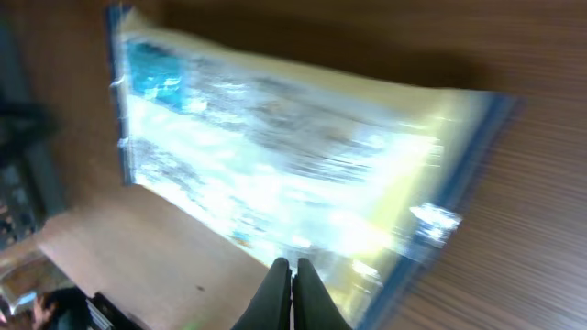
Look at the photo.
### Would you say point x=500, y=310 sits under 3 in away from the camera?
no

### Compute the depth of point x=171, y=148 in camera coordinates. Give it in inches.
Estimated at 7.5 in.

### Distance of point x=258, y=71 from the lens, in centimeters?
Point x=258, y=71 sits about 13.8 cm away.

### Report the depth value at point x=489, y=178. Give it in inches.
I'd say 5.0 in.

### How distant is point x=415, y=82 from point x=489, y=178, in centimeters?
About 5.2 cm, straight-line.

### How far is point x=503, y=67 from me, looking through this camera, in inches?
It's roughly 4.4 in from the lens.

